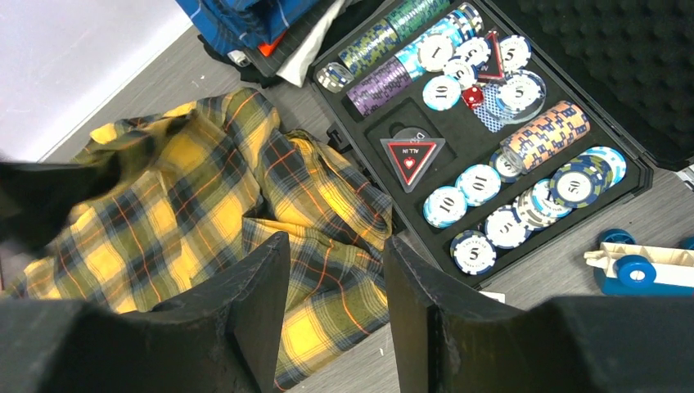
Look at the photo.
Q: With columns numbered from the right edge, is the column shift that would bring the case at (x=613, y=57) to the centre negative or positive?
A: Positive
Q: Seen through the front of a slide of this image, which side holds the plaid cloth at (x=215, y=171), right or left?
A: Left
